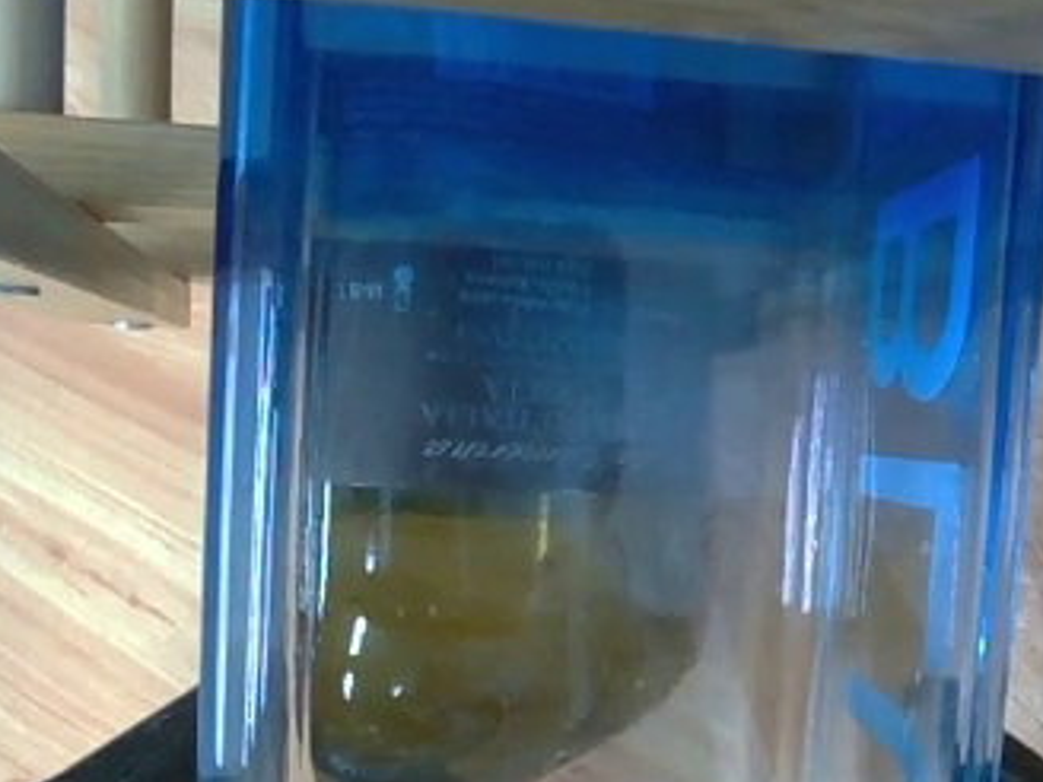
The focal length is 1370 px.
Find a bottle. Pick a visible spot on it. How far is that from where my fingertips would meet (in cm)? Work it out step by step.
Where the fingertips would meet: pixel (580, 712), depth ≈ 14.9 cm
Bottle: pixel (624, 325), depth ≈ 10.0 cm
Forward = object depth - fingertip depth = 10.0 - 14.9 = -4.9 cm
Right of the fingertips ≈ 0.5 cm
Down from the fingertips ≈ -3.5 cm
Straight-line distance = √(forward² + right² + down²) = √((-4.9)² + 0.5² + (-3.5)²) = 6.0 cm
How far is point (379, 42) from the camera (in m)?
0.091
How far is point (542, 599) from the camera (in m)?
0.102
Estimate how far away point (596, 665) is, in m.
0.103
